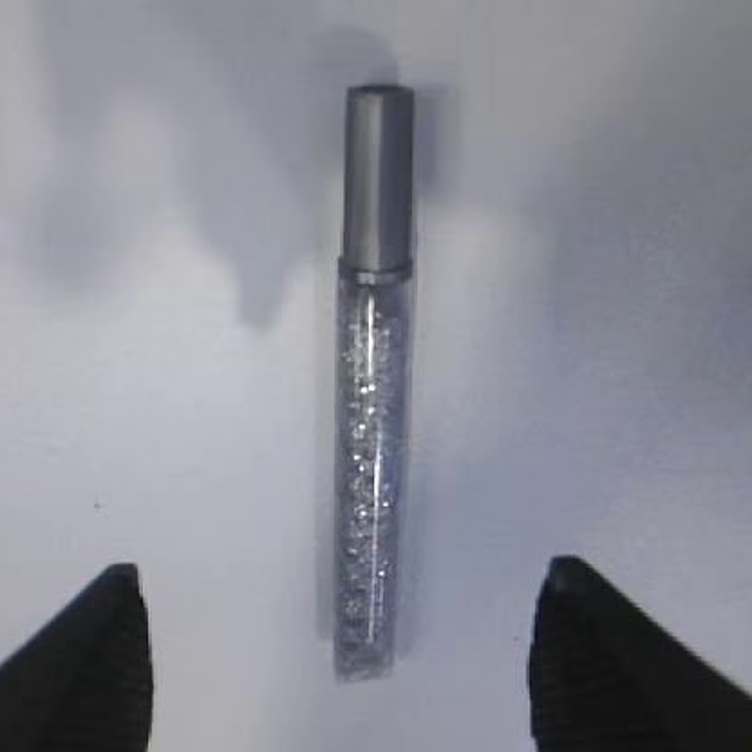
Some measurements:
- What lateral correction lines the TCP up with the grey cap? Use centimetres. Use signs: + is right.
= 0.9
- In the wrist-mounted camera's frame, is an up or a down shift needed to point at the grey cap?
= up
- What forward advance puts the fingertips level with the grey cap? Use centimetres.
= 5.4
